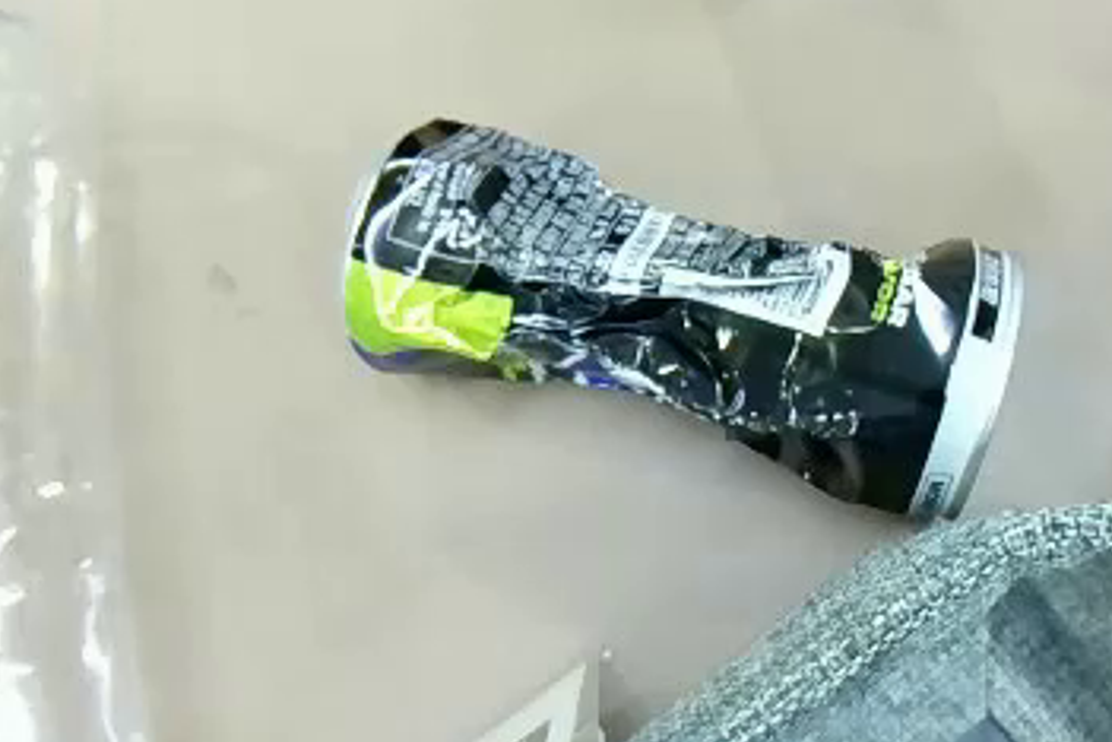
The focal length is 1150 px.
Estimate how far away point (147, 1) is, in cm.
28.8
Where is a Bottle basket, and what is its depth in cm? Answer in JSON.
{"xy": [967, 604], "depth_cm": 17.3}
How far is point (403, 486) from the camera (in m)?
0.260
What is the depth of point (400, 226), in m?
0.210
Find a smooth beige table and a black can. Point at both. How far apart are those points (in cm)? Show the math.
Smooth beige table: at (274, 125), depth ~ 27.6 cm
Black can: at (682, 315), depth ~ 20.9 cm
Offset across the image ~ 12.2 cm
Depth offset = 27.6 - 20.9 = 6.7 cm
Distance = sqrt(offset across the image**2 + depth offset**2) = sqrt(12.2**2 + 6.7**2) = 13.9 cm
